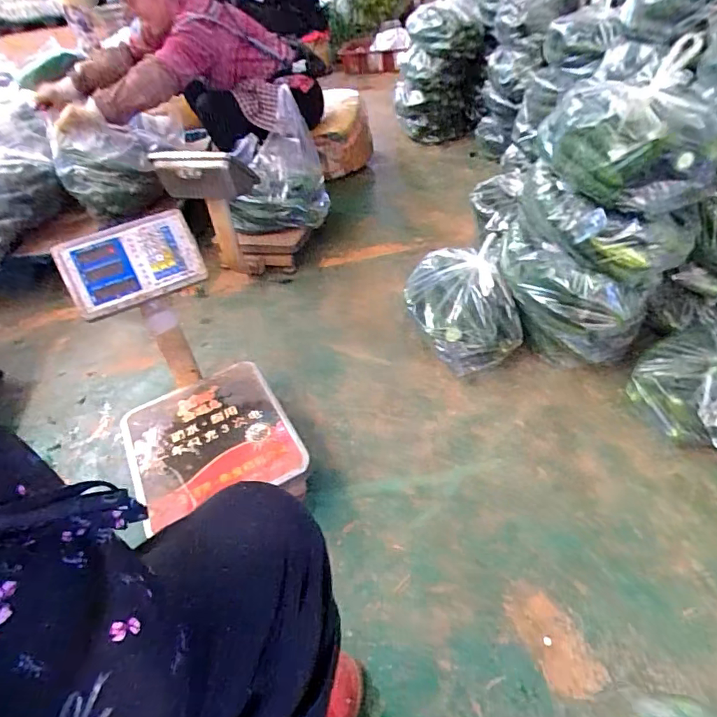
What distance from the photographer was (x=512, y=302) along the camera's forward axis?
1.086 metres

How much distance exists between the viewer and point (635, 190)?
2.667 feet

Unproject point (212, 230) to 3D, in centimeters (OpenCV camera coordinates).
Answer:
(-40.5, -35.5, 131.8)

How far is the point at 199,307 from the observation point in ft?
4.346

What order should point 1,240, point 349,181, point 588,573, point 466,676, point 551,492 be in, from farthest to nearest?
point 349,181, point 1,240, point 551,492, point 588,573, point 466,676

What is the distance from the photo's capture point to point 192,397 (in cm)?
97.6

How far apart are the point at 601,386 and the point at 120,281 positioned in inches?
38.87

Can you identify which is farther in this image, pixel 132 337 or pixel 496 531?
pixel 132 337

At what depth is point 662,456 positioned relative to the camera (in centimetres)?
89.0

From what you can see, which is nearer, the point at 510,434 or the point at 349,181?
the point at 510,434

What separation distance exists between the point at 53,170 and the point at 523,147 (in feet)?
4.720

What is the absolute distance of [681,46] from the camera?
82.4cm

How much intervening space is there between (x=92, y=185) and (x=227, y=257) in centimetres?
42.4

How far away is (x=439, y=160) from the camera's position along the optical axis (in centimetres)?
190.4

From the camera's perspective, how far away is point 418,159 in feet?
6.463

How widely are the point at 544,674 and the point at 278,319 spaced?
3.176ft

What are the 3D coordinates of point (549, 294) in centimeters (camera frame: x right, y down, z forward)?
(38.4, -12.8, 95.1)

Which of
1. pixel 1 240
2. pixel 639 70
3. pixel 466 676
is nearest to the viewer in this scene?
pixel 466 676

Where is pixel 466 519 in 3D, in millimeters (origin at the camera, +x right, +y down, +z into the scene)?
(194, 289, 850)

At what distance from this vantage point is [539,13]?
1.650 meters

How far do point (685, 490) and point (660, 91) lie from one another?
2.257 feet

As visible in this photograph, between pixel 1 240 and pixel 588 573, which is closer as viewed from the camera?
pixel 588 573

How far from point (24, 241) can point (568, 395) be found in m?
1.460
